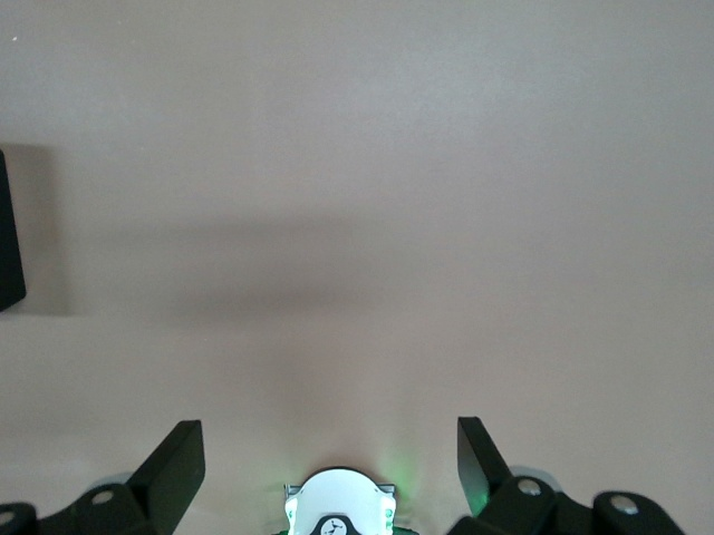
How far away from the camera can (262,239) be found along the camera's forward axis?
0.620m

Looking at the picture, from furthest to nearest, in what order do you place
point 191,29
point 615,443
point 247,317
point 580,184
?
point 615,443
point 247,317
point 580,184
point 191,29

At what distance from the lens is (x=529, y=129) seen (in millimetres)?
571

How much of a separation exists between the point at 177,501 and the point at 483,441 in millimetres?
94

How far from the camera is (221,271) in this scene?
0.635 m

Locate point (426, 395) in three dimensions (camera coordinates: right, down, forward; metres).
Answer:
(0.106, 0.200, 0.685)

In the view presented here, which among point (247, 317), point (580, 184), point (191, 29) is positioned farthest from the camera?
point (247, 317)

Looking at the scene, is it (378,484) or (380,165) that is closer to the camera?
(380,165)

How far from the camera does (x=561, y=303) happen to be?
25.09 inches

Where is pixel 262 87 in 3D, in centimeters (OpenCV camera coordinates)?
(-12.7, -23.9, 56.4)

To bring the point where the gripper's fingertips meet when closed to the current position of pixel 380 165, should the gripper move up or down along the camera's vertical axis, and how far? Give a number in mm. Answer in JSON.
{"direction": "up", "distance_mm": 201}

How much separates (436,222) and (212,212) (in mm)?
317

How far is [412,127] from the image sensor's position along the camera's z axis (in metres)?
0.574

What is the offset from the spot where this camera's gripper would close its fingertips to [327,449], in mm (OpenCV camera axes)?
(-43, 242, 554)

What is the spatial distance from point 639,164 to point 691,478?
1.778ft

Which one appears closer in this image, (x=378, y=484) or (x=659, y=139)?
(x=659, y=139)

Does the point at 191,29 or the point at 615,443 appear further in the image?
the point at 615,443

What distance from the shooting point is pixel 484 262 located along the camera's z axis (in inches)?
24.51

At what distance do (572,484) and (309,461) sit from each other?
17.64 inches

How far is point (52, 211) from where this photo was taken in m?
0.615

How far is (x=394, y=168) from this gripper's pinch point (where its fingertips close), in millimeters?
472

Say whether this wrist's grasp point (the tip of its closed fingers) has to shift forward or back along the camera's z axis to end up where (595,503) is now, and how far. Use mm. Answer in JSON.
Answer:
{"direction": "back", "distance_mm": 64}

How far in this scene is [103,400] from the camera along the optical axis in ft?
2.299

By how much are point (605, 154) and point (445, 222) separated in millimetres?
230

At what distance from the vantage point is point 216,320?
65.7 cm

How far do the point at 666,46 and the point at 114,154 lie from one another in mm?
738

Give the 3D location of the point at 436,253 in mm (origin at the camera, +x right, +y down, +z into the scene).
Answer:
(110, -23, 620)
